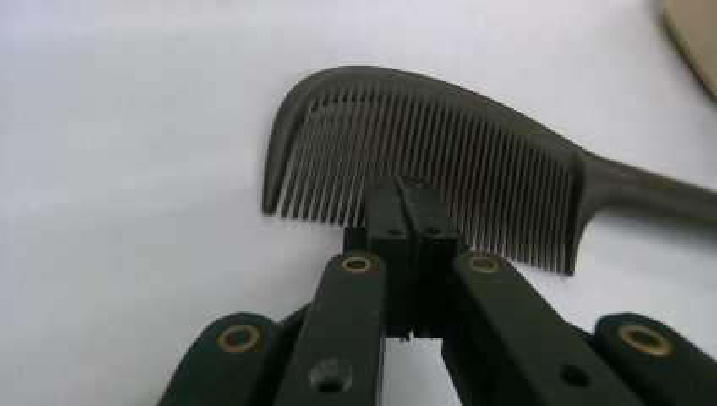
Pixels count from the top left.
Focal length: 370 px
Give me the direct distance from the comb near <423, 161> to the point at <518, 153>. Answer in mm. 37 millimetres.
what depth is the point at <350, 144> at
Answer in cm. 10.7 centimetres.
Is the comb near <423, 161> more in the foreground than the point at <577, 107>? Yes.
